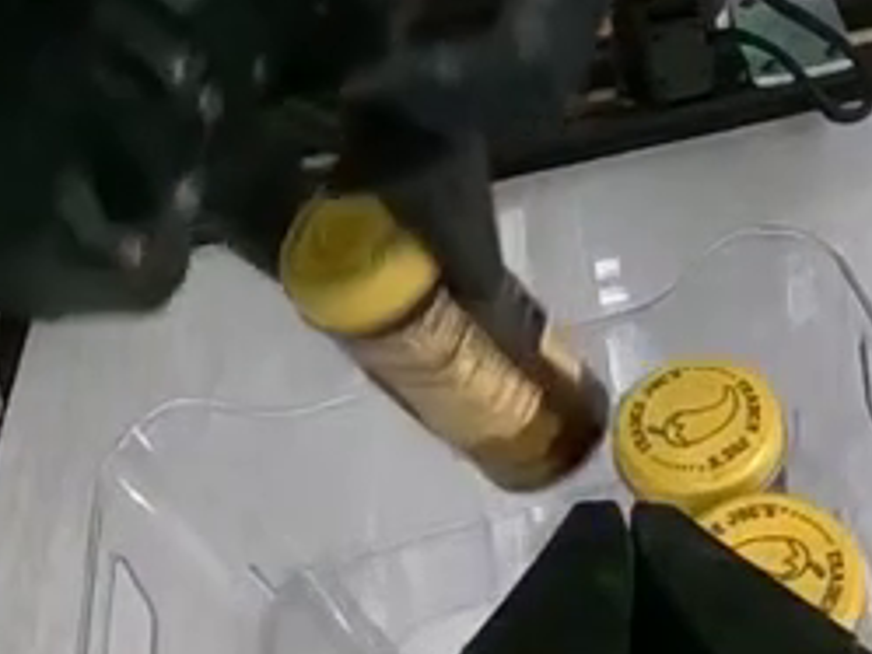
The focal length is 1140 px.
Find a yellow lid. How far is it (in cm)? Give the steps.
Position in the image: (782, 533)
Edges: (736, 501), (862, 588)
Span in the image = sqrt((862 - 736)**2 + (588 - 501)**2) = 153 px
Actual span ~ 3.9 cm
Distance = focal length * actual span / span in the image = 1140 * 3.9 / 153 = 29.1 cm
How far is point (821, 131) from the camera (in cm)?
54.4
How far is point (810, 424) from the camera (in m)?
0.45
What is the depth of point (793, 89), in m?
0.55
